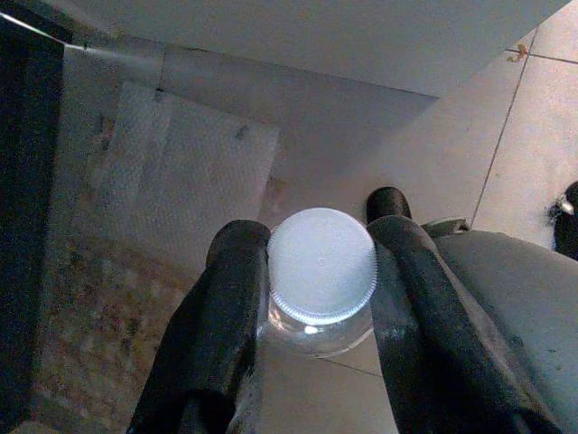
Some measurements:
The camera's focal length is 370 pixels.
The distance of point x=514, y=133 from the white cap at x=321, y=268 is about 60.6 centimetres.
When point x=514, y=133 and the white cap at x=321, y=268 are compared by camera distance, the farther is point x=514, y=133.
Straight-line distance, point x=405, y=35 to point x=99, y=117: 55.7 centimetres.
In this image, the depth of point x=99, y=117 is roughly 66.4 centimetres.
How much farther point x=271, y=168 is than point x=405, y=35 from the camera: 28.3 centimetres.
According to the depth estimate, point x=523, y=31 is 28.3 centimetres from the camera.
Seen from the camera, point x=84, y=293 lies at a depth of 72.3 centimetres.
